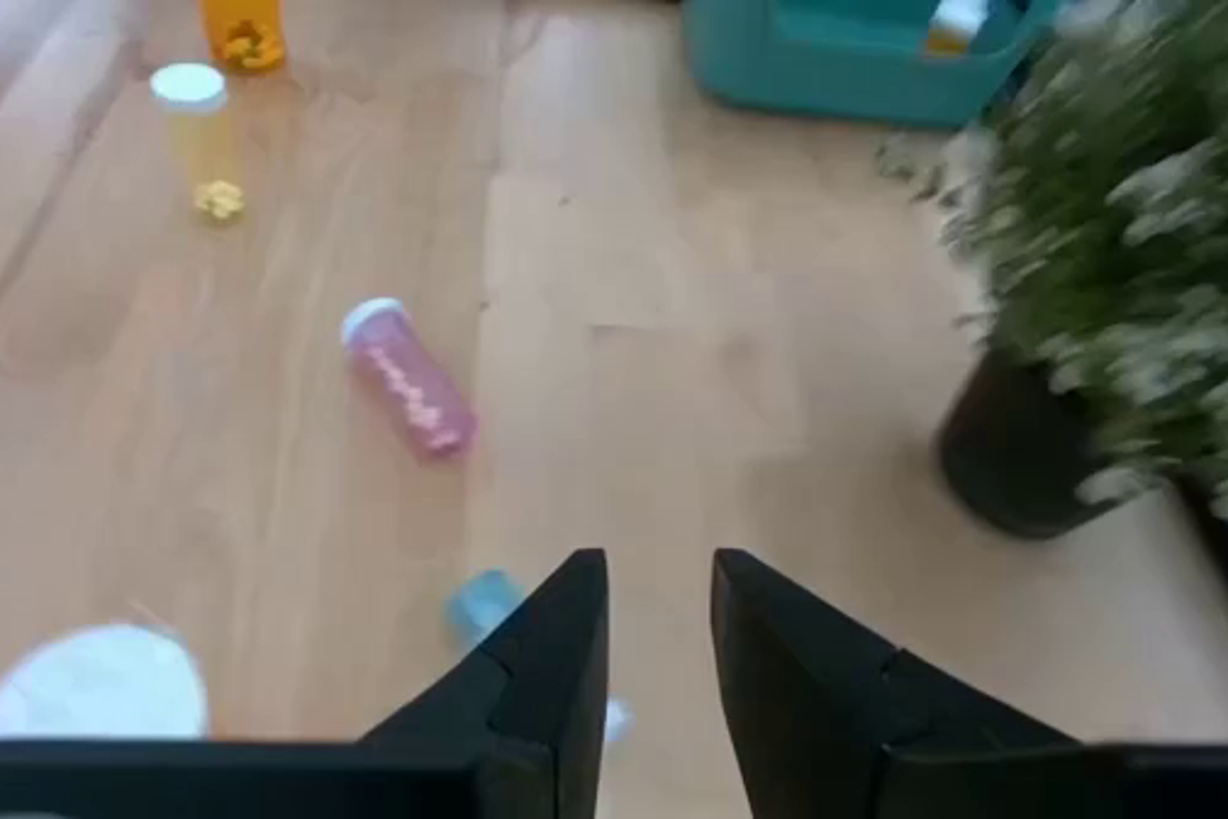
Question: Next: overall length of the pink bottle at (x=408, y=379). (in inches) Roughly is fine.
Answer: 3 in

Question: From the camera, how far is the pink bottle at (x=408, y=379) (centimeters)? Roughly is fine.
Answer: 30 cm

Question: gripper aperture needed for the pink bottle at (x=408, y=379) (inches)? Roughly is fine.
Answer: 1 in

